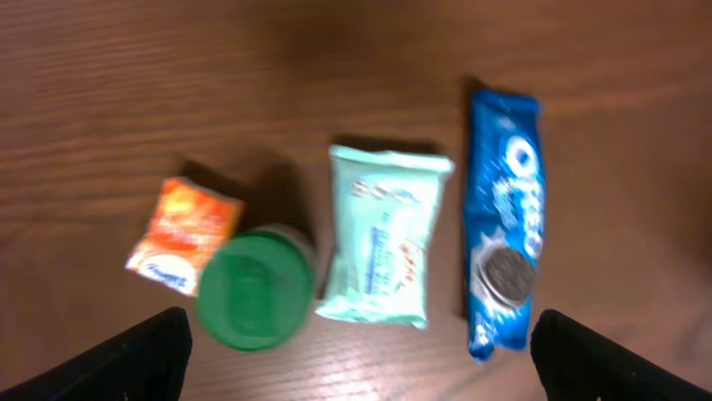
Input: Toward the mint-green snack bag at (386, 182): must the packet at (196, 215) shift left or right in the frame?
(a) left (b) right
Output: (b)
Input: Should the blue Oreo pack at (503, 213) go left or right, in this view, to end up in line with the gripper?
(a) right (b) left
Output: (b)
